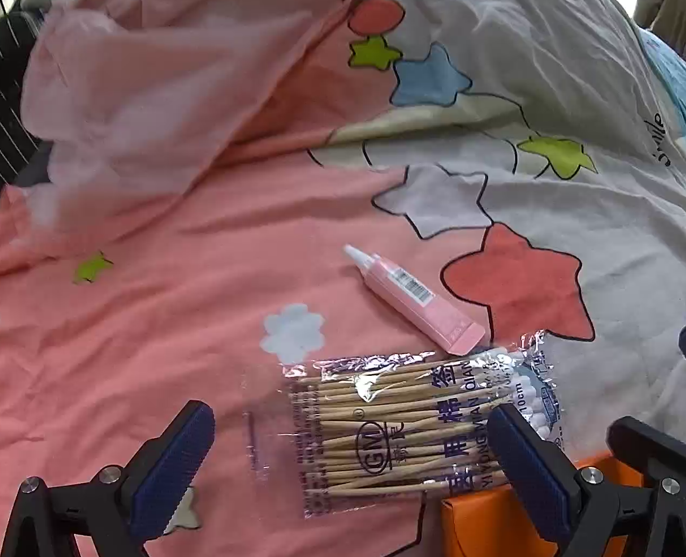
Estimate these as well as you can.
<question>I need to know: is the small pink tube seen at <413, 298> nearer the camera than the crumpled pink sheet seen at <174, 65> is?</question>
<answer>Yep</answer>
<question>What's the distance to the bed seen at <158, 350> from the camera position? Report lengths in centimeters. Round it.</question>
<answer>Approximately 14 centimeters</answer>
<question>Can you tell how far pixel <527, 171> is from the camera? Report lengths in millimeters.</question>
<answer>Approximately 189 millimeters</answer>
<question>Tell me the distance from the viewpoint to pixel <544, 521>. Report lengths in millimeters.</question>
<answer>Approximately 55 millimeters</answer>
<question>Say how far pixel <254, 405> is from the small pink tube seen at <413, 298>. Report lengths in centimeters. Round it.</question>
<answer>Approximately 8 centimeters</answer>
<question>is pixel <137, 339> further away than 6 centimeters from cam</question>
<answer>Yep</answer>
